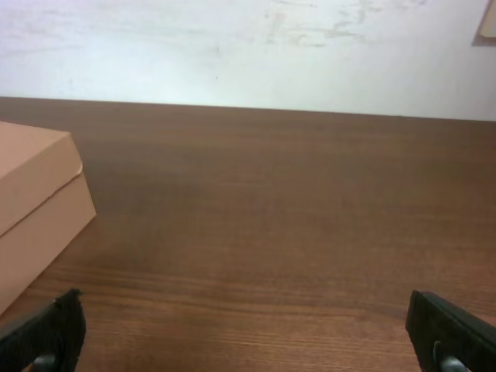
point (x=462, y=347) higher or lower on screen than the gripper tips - lower
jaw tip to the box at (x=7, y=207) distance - 24.1 cm
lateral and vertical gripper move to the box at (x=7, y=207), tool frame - 18.3 cm left, 4.8 cm down
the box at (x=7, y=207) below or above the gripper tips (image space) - above
